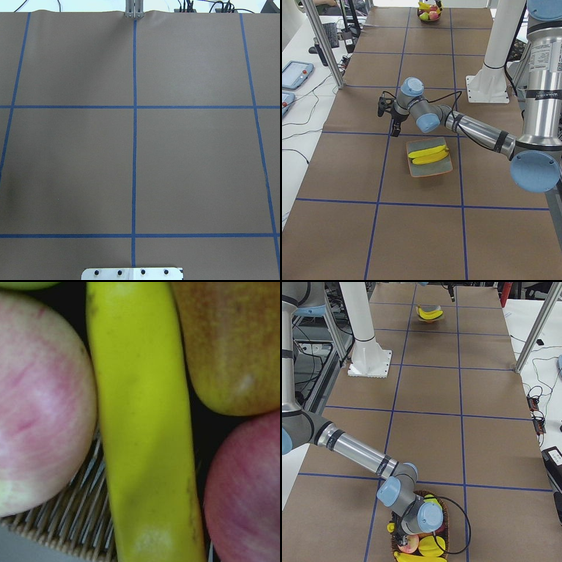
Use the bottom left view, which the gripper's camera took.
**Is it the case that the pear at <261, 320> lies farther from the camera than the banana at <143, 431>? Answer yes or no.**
no

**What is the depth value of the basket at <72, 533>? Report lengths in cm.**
roughly 16.9 cm

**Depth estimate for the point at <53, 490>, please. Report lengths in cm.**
roughly 11.7 cm

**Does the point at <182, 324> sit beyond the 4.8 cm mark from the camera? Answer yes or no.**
yes

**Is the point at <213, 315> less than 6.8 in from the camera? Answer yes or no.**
yes

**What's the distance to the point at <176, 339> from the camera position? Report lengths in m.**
roughly 0.114 m

